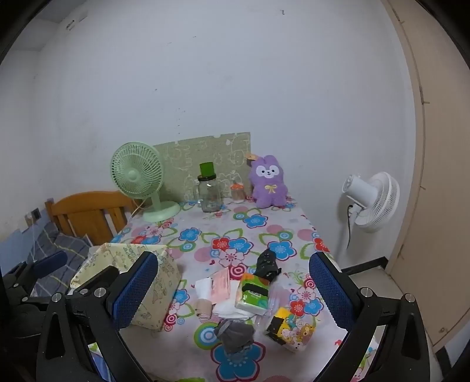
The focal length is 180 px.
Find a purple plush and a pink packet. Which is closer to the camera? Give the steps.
Purple plush: pixel (266, 174), depth ≈ 67.2 cm
Pink packet: pixel (221, 280), depth ≈ 34.3 cm
Compare the depths: 34.3 < 67.2
Closer: pink packet
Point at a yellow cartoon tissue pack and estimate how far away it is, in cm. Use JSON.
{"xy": [293, 332], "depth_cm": 20.6}
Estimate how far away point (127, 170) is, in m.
0.53
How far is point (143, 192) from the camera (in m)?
0.59
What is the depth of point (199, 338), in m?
0.24
